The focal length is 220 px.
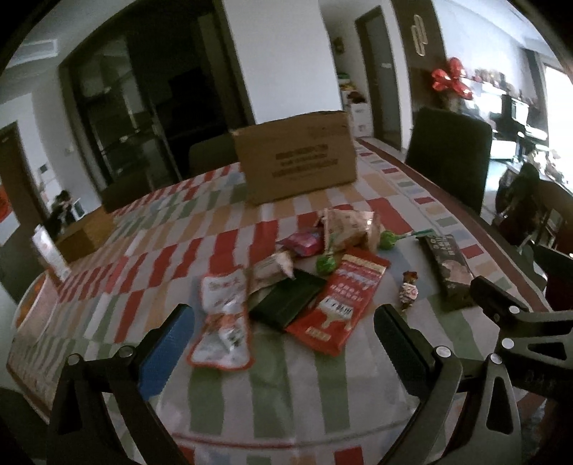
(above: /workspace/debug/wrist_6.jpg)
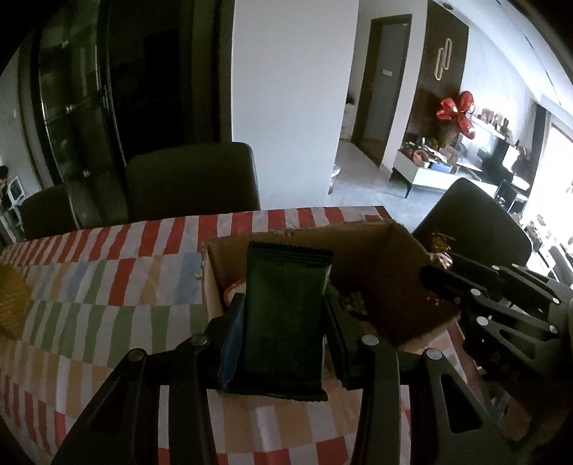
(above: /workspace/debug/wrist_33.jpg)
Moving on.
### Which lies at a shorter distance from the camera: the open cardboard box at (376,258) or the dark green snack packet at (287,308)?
the dark green snack packet

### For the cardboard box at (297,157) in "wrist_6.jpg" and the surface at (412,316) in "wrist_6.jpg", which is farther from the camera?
The cardboard box at (297,157) in "wrist_6.jpg" is the more distant one.

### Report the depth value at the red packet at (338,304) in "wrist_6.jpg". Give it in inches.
That's 8.9 inches.

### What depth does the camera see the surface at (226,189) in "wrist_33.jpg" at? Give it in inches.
The camera is 21.4 inches from the surface at (226,189) in "wrist_33.jpg".

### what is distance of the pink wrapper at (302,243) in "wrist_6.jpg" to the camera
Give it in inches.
11.5 inches, roughly.

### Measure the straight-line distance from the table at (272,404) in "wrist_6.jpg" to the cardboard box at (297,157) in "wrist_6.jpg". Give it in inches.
Approximately 15.5 inches.

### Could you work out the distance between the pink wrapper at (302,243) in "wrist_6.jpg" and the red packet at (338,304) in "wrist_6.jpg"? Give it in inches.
I get 3.9 inches.

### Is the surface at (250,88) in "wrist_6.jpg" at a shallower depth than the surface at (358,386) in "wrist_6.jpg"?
No

